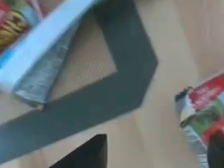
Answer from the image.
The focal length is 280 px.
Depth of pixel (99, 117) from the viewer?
7 inches
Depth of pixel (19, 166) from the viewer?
8 inches
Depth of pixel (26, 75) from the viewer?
7 inches
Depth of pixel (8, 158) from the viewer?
8 inches
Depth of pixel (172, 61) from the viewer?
6 inches
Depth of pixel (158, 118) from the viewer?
6 inches
